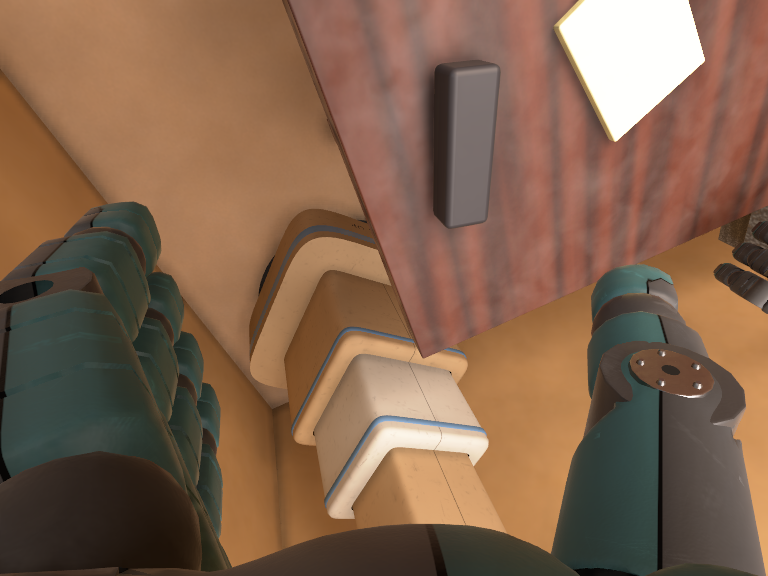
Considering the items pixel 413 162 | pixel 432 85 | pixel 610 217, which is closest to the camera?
pixel 432 85

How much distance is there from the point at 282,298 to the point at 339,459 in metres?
0.43

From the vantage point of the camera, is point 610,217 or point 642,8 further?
point 610,217

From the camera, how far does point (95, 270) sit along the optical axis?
0.324 feet

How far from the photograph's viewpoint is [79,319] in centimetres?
7.3

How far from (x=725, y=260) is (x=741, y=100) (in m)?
1.28

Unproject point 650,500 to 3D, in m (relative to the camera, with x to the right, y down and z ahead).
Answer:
(0.049, 0.039, 0.078)

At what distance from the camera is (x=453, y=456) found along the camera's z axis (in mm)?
788

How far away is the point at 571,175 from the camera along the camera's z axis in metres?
0.42

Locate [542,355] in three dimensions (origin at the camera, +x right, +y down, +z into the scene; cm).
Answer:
(51.4, 21.9, 136.7)

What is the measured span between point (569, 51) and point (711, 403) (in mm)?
342

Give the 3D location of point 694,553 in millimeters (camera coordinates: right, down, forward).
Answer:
(51, 44, 69)

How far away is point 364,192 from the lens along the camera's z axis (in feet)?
1.23

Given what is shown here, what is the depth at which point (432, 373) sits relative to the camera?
930 millimetres

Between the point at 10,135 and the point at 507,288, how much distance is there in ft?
3.06

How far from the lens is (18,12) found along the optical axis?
80.1cm

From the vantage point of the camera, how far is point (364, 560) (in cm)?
3.2

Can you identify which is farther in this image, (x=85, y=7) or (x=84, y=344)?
(x=85, y=7)

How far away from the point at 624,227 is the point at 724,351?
102.0 cm

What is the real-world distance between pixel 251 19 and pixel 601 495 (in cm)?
107.8

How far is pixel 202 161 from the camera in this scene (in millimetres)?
1030

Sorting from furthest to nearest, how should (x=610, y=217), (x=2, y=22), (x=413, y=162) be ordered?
1. (x=2, y=22)
2. (x=610, y=217)
3. (x=413, y=162)
